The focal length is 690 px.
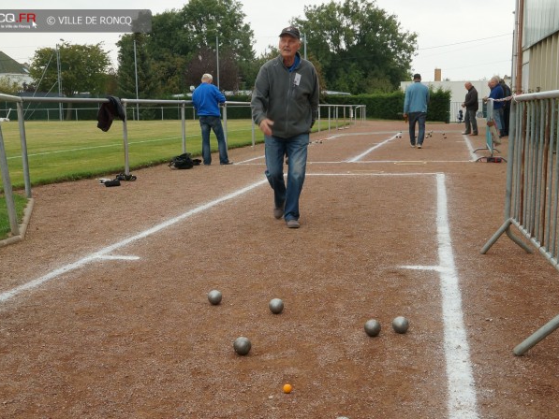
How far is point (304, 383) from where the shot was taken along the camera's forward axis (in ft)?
11.6

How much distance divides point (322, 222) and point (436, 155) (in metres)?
9.90

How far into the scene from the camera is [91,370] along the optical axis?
3730 millimetres

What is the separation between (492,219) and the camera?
26.3 feet

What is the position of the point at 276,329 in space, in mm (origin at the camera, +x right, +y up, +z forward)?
(-18, -760, 4364)

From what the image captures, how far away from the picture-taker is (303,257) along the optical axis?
20.5 ft

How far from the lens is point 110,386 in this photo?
353cm

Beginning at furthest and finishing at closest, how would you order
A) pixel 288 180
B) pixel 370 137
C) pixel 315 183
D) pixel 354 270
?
pixel 370 137 > pixel 315 183 > pixel 288 180 > pixel 354 270

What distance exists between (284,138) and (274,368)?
458cm

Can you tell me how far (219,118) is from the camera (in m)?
15.4

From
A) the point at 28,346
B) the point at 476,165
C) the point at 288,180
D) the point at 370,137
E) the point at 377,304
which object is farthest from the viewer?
the point at 370,137

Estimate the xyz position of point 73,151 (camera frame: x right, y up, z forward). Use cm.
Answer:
(-605, 169, 2020)

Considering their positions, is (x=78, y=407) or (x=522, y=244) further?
(x=522, y=244)

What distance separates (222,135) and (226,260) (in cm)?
922

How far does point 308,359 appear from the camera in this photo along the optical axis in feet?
12.7

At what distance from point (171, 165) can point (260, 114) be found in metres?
7.30

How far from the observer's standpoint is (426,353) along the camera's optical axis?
3.95 m

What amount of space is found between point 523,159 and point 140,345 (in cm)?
368

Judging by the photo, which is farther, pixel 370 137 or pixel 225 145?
pixel 370 137

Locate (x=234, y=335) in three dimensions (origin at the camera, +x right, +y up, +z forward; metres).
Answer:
(-0.28, -0.78, 4.28)

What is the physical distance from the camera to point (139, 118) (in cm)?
6878

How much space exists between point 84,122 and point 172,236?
164 feet

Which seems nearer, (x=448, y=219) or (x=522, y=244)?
(x=522, y=244)
